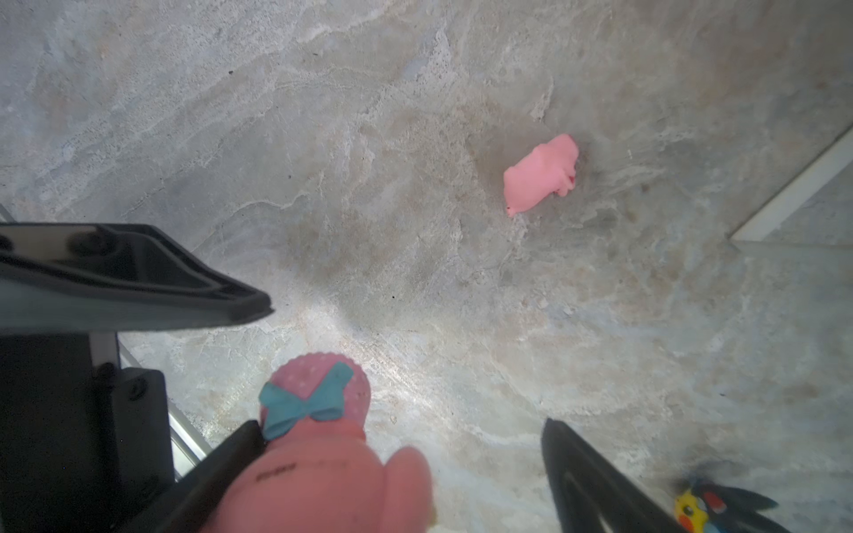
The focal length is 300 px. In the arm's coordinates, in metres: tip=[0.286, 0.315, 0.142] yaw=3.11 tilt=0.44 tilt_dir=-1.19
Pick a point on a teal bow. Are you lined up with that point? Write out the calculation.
Teal bow: at (329, 402)
Spot straight below the gripper: (409, 437)
Error right in the picture ~ -0.022 m
Error up in the picture ~ 0.014 m
Picture right, in the arm's axes = (cos(yaw), sin(yaw)) = (cos(3.11), sin(3.11)) = (-1.000, 0.032)
Picture up, in the arm's axes = (-sin(yaw), cos(yaw)) = (-0.032, -1.000)
Move = error right * picture right + error up * picture up = -0.022 * (-1.000, 0.032) + 0.014 * (-0.032, -1.000) = (0.022, -0.015) m
Target = tip + move = (0.286, 0.315) + (0.022, -0.015) = (0.308, 0.300) m
Distance to move = sqrt(0.022**2 + (-0.015)**2) = 0.027 m
Lined up (within 0.02 m)? 0.027 >= 0.02, so no
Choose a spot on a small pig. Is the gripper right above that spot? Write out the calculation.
Small pig: at (541, 173)
Spot straight below the gripper: (409, 437)
Error right in the picture ~ 0.058 m
Error up in the picture ~ 0.096 m
Picture right, in the arm's axes = (cos(yaw), sin(yaw)) = (cos(3.11), sin(3.11)) = (-1.000, 0.032)
Picture up, in the arm's axes = (-sin(yaw), cos(yaw)) = (-0.032, -1.000)
Move = error right * picture right + error up * picture up = 0.058 * (-1.000, 0.032) + 0.096 * (-0.032, -1.000) = (-0.061, -0.094) m
Target = tip + move = (0.286, 0.315) + (-0.061, -0.094) = (0.225, 0.221) m
Distance to move = sqrt((-0.061)**2 + (-0.094)**2) = 0.112 m
Lined up (within 0.02 m)? 0.112 >= 0.02, so no
